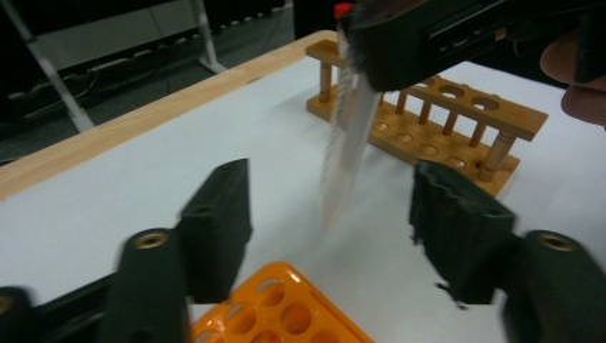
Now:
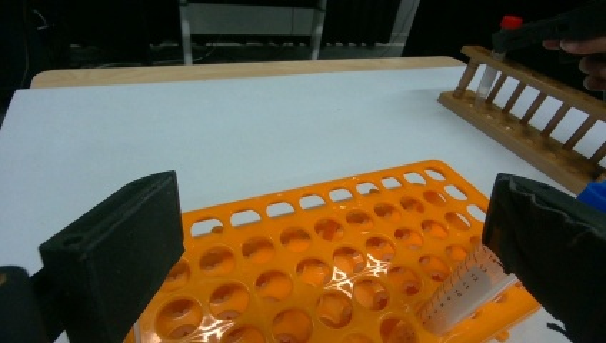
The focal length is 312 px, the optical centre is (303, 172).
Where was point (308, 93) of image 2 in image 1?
[147, 164]
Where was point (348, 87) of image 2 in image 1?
[199, 133]
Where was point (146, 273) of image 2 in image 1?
on the gripper
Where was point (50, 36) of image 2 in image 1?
out of view
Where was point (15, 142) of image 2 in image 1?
out of view
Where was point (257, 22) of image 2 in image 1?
[131, 31]
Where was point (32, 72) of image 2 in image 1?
out of view
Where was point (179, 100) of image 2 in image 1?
out of view
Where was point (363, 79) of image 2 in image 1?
[219, 110]
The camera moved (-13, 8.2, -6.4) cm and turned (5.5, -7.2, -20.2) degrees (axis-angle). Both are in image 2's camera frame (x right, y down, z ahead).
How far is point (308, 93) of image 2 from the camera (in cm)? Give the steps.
Match in image 1: (147, 164)
Lens distortion: small
With the camera's turn undone = (147, 164) rotated by (-5.5, 7.2, 20.2) degrees = (200, 149)
Shift in x = 200 - 308 = -108 px
Pixels from centre = 200 - 303 = -103 px
Depth = (focal length · move right - pixels from centre · move ahead) / shift = (312 · (-13) - (-103) · (-6.4)) / (-108) = (-4056 - 659.2) / (-108) = -4715.2 / (-108) = 43.7 cm
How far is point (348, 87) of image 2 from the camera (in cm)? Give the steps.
Match in image 1: (199, 133)
Lens distortion: small
With the camera's turn undone = (199, 133) rotated by (-5.5, 7.2, 20.2) degrees = (255, 138)
Shift in x = 255 - 348 = -93 px
Pixels from centre = 255 - 303 = -48 px
Depth = (focal length · move right - pixels from centre · move ahead) / shift = (312 · (-13) - (-48) · (-6.4)) / (-93) = (-4056 - 307.2) / (-93) = -4363.2 / (-93) = 46.9 cm
